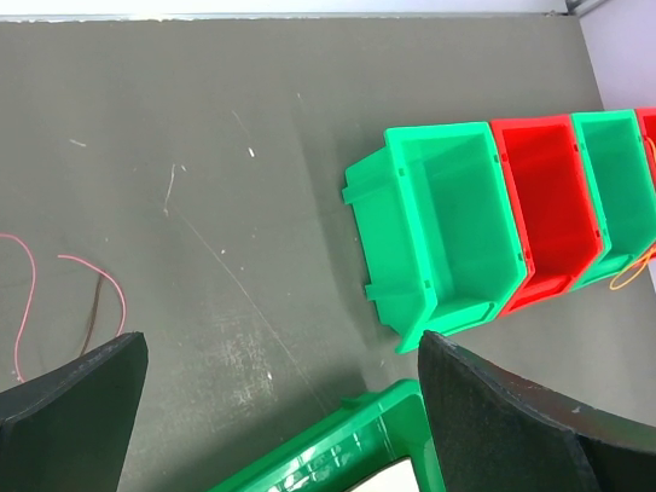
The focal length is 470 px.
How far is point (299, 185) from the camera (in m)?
0.415
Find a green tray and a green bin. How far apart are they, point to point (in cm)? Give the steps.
Green tray: pixel (429, 195), depth ≈ 47.6 cm
Green bin: pixel (609, 137), depth ≈ 53.5 cm
Difference in the image plane ≈ 24.0 cm
Depth difference = 53.5 - 47.6 = 5.9 cm
Straight-line distance = √(difference in the image plane² + depth difference²) = √(24.0² + 5.9²) = 24.7 cm
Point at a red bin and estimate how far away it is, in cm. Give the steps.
Position in the image: (557, 225)
Opposite edges: (543, 118), (551, 297)
Size in the image = √((551 - 543)² + (297 - 118)²) = 179 px
Actual size ≈ 18.1 cm
Depth = focal length × actual size / size in the image = 470 × 18.1 / 179 = 47.5 cm
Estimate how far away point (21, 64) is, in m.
0.329
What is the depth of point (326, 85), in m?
0.442
